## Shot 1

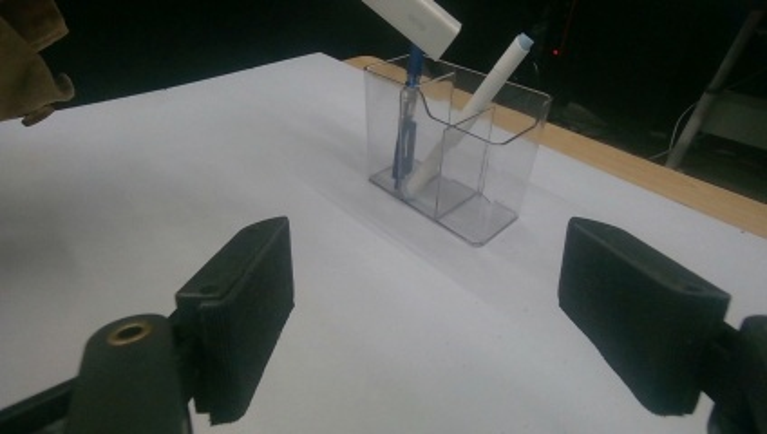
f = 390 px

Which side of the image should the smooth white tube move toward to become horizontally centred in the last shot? left
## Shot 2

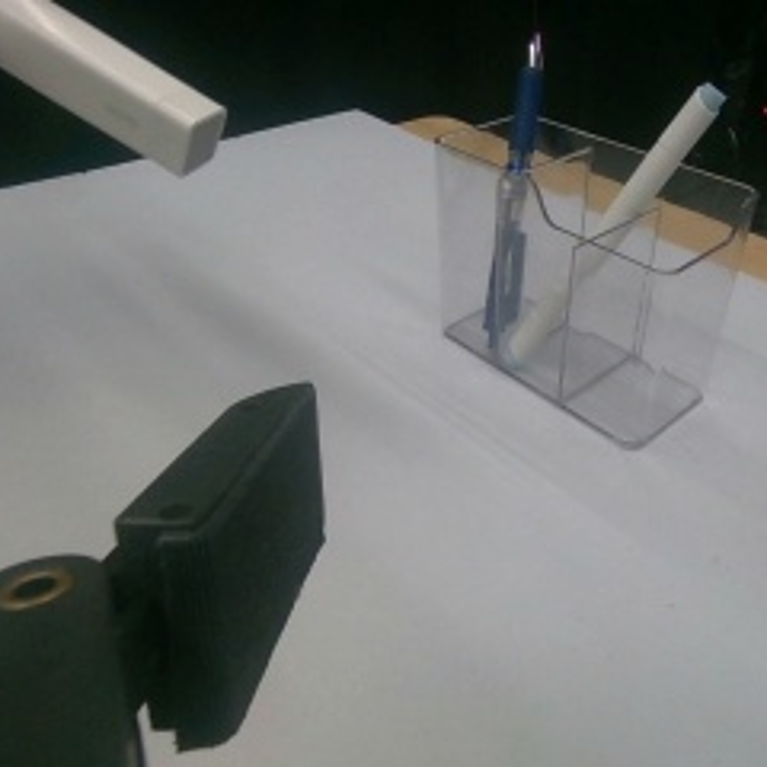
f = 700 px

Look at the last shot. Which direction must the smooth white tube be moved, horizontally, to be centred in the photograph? left
